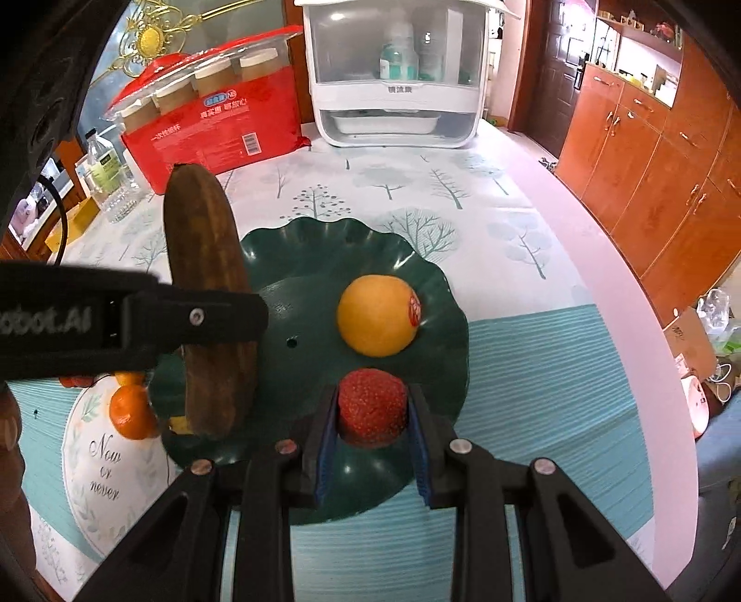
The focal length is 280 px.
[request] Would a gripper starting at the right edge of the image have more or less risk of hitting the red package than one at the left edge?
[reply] less
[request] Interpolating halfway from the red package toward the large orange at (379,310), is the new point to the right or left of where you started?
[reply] right
